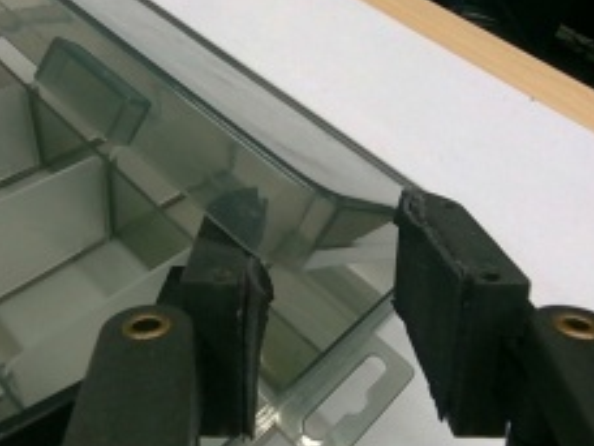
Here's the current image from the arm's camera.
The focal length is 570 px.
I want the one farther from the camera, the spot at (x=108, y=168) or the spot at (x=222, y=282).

The spot at (x=108, y=168).

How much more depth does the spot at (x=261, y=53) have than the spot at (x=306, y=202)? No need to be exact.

25 cm.

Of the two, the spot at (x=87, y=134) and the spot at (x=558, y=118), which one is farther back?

The spot at (x=558, y=118).

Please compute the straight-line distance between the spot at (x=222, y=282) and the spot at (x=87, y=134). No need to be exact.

14 cm.

